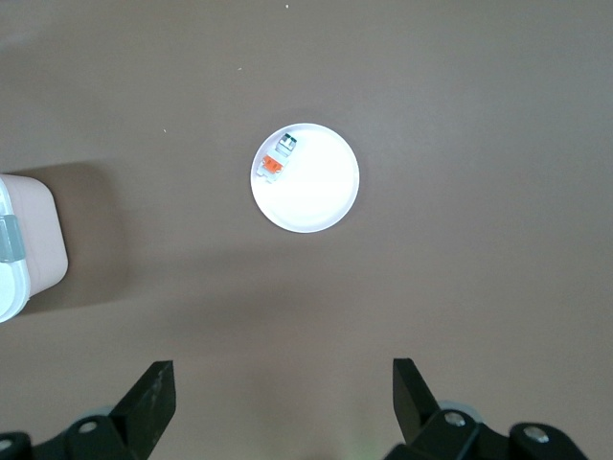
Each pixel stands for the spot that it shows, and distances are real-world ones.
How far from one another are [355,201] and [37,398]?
711 millimetres

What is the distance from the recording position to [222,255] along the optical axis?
0.667 m

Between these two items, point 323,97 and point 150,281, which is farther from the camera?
point 150,281

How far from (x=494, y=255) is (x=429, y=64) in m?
0.350

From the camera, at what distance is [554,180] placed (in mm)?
640

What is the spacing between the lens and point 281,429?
705mm

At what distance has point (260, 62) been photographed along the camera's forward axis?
0.626 meters

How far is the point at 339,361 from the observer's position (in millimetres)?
687

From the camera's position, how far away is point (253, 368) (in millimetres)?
691

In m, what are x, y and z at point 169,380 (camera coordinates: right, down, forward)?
(-0.056, 0.060, 0.147)

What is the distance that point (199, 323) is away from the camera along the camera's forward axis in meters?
0.682

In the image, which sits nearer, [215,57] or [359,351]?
[215,57]

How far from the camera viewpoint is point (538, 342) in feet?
2.218

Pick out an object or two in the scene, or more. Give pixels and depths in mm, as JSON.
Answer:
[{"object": "pink plate", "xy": [321, 191], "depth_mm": 647}]

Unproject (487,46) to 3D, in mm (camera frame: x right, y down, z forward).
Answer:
(300, -311, 617)

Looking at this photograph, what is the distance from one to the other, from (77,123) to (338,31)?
1.572ft

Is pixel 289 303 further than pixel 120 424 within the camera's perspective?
Yes

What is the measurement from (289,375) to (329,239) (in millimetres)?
267
